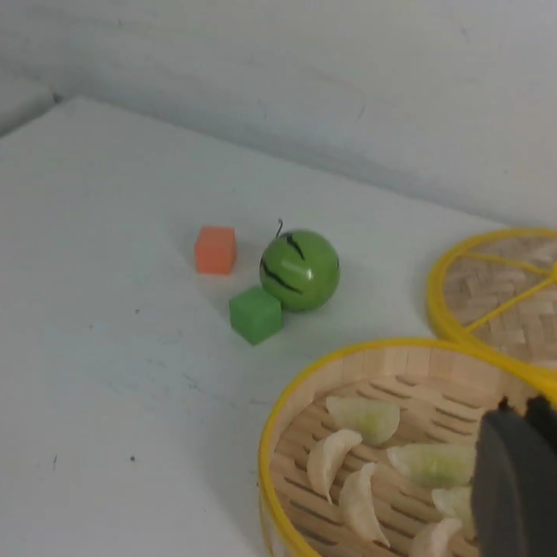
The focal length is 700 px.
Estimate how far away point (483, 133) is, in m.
0.747
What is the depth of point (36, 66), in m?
1.166
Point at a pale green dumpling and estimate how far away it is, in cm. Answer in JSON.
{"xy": [435, 465], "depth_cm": 48.5}
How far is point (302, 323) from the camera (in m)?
0.672
